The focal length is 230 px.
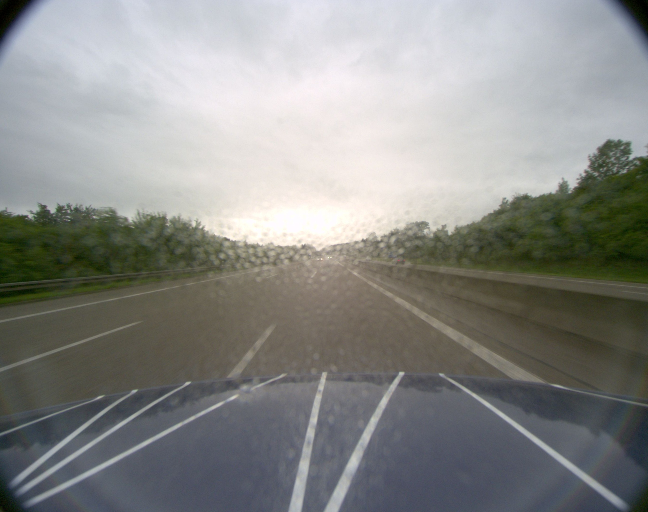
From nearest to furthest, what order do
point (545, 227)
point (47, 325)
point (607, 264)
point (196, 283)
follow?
point (47, 325) → point (196, 283) → point (607, 264) → point (545, 227)

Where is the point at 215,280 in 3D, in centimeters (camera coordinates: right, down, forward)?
(-837, 168, 1739)

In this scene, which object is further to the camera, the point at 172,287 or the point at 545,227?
the point at 545,227

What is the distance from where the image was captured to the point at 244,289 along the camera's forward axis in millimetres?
12141

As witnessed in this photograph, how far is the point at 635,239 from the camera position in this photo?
2012 cm

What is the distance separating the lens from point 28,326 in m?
6.20

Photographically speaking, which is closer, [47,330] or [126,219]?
[47,330]

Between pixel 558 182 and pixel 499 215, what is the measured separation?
11221 mm

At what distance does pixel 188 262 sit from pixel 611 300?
3474 cm

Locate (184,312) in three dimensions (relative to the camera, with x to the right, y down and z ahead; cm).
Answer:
(-455, 173, 735)

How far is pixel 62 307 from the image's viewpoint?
28.3ft

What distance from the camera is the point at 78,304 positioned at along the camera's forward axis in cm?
903

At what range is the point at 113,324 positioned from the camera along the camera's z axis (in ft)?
20.3

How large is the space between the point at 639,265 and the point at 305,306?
30384 mm

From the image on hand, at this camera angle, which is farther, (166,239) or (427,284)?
(166,239)

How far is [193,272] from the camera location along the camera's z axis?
70.4 ft

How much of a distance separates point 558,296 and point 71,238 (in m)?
27.5

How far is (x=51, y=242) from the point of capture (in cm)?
1381

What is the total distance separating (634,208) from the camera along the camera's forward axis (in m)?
22.3

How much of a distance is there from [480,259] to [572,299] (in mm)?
38118

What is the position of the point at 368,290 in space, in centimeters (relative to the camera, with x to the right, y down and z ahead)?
(206, 152, 1081)

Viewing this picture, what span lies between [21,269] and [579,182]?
69454 millimetres

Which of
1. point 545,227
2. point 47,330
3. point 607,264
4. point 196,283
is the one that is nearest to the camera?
point 47,330
